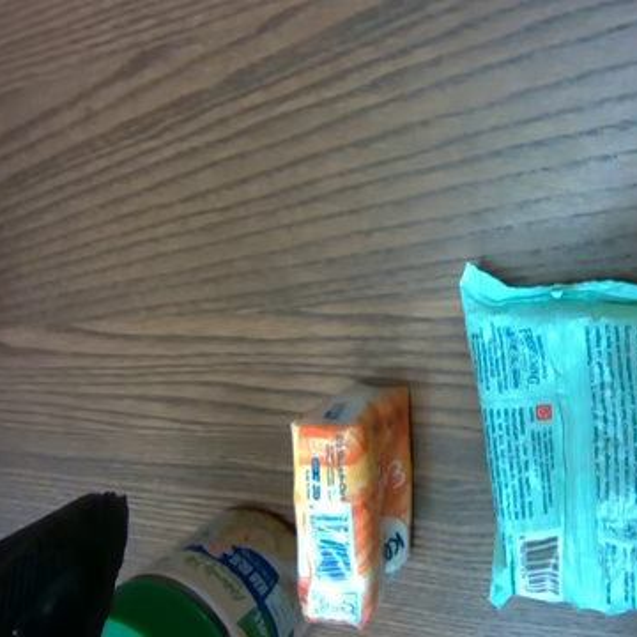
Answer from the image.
Question: To bring the barcode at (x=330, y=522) into line with the stationary gripper, toward which side of the picture should it be moved?
Answer: right

Question: If the gripper travels 5 cm the way it's pointing, do its fingertips pass the point level with the orange packet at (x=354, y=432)? Answer yes or no.
Answer: no

Question: Would the gripper need to travel left to come in line with the orange packet, which stays still? Answer yes or no.
Answer: yes

